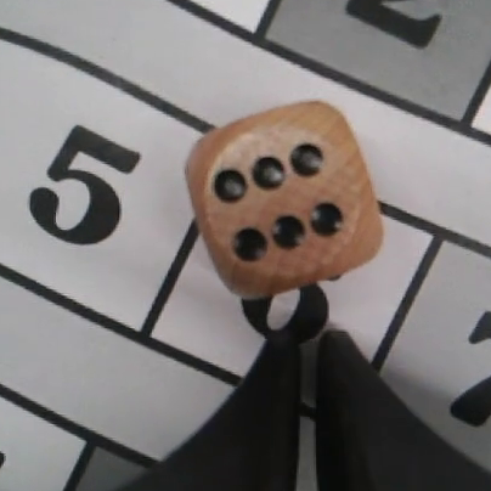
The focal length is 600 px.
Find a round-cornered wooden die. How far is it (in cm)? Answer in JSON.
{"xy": [284, 202], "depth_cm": 9.5}
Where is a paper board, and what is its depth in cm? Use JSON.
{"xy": [49, 336], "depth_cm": 12.7}
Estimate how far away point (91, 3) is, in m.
0.12
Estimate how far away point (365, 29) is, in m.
0.12
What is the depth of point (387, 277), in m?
0.12
